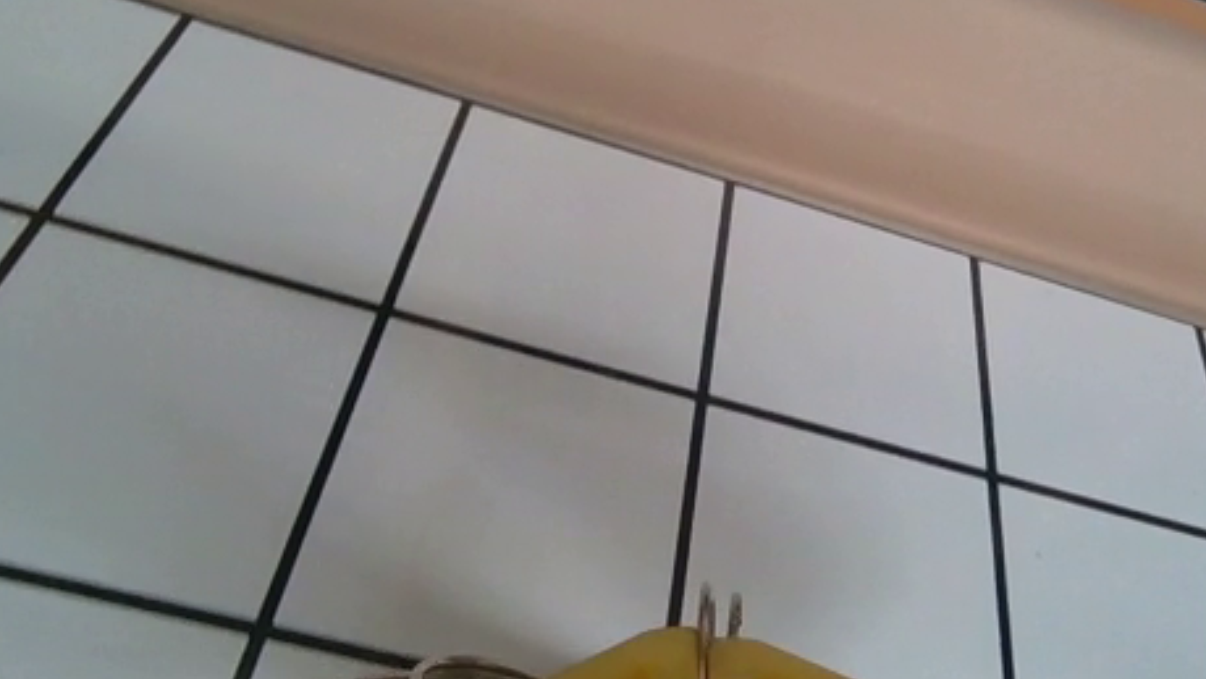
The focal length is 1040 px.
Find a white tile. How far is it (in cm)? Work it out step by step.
Position in the image: (842, 318)
Endpoints: (725, 291), (973, 358)
Size in the image = sqrt((973 - 725)^2 + (358 - 291)^2) = 257 px
Real size ≈ 9.3 cm
Depth = focal length * real size / size in the image = 1040 * 9.3 / 257 = 37.6 cm
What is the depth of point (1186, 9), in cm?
34.2
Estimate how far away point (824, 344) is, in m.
0.352
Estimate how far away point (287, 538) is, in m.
0.260
